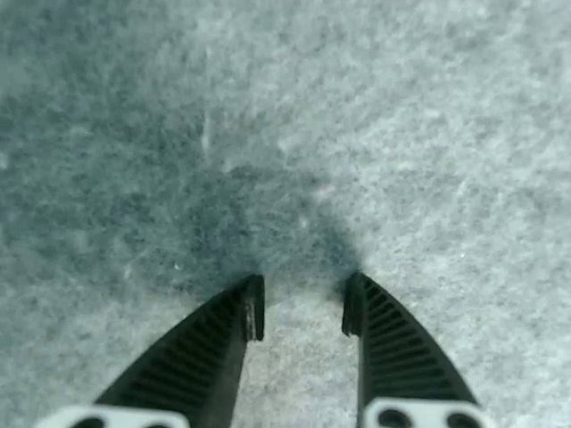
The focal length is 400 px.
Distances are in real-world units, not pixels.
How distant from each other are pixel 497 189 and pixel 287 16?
0.241 ft

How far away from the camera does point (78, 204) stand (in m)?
0.114

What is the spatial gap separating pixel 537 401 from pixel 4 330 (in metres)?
0.169

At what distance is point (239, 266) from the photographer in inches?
4.65

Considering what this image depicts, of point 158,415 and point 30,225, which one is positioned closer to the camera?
point 158,415

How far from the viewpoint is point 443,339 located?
12.4 centimetres

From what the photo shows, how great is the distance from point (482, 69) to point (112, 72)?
9.7 cm

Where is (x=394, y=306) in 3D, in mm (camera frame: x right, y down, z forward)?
(26, 24, 104)

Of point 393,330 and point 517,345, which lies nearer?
point 393,330

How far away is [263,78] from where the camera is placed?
0.348 feet

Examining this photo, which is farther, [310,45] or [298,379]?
[298,379]

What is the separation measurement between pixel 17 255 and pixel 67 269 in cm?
1.5

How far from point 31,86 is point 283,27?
6.9 centimetres

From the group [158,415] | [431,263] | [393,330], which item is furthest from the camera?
[431,263]

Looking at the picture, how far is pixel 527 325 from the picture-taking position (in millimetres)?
122

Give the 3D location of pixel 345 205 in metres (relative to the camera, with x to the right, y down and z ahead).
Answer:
(0.015, -0.003, 0.114)

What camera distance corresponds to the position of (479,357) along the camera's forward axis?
0.125 metres

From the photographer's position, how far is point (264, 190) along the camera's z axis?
0.113m

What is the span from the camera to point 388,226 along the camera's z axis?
0.379 feet

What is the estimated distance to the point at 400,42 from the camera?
0.104 m

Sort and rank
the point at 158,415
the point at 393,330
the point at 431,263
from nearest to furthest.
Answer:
the point at 158,415 < the point at 393,330 < the point at 431,263

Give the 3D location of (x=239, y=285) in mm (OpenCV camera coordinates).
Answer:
(-15, 20, 113)

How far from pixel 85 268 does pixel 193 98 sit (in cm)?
5.9
